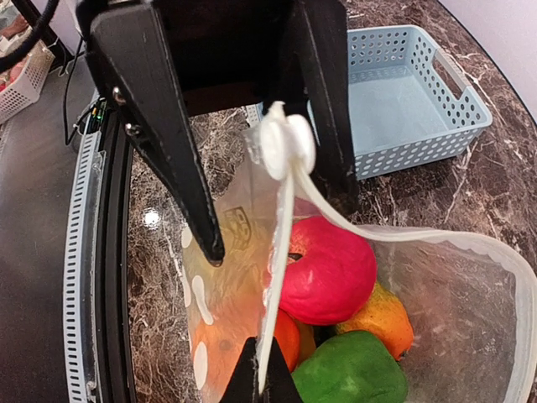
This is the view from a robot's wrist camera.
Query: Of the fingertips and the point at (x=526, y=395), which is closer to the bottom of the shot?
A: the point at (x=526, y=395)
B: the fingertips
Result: A
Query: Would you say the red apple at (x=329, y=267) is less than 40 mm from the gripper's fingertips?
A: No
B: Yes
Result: A
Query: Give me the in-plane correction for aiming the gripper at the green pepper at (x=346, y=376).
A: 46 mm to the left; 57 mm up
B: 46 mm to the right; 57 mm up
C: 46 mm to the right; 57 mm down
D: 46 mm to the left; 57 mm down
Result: C
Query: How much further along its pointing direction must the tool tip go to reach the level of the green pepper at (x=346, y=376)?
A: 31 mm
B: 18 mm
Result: B
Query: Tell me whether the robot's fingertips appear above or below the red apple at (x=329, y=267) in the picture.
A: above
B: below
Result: B
